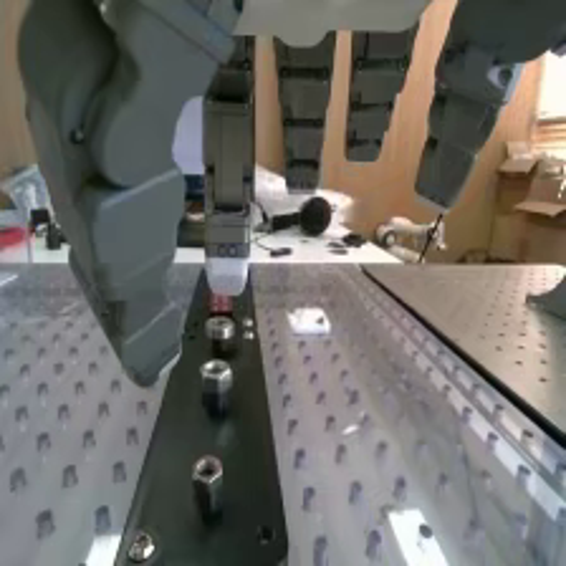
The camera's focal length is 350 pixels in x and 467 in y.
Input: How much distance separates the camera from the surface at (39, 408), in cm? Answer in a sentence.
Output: From the viewpoint of this photo, the surface at (39, 408) is 22.6 centimetres away.
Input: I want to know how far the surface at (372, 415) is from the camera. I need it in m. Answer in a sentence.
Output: In camera coordinates, the surface at (372, 415) has a depth of 0.234 metres.
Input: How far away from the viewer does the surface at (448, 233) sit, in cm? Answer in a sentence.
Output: Relative to the camera, the surface at (448, 233) sits at a depth of 308.4 centimetres.
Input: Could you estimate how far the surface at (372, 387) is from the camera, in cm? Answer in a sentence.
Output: The surface at (372, 387) lies at roughly 26.4 centimetres from the camera.
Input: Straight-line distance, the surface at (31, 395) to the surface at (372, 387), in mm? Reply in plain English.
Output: Straight-line distance, the surface at (31, 395) to the surface at (372, 387): 244 millimetres.
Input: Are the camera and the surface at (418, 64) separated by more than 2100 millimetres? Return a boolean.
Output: True
